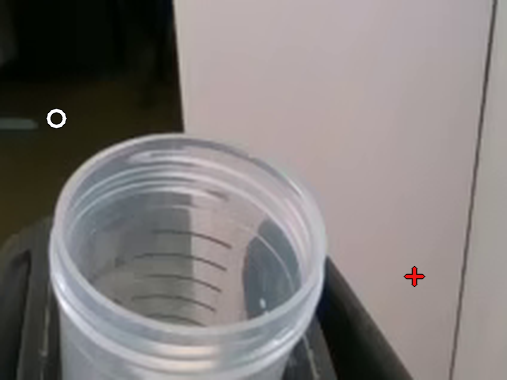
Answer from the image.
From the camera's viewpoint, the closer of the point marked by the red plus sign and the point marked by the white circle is the point marked by the red plus sign.
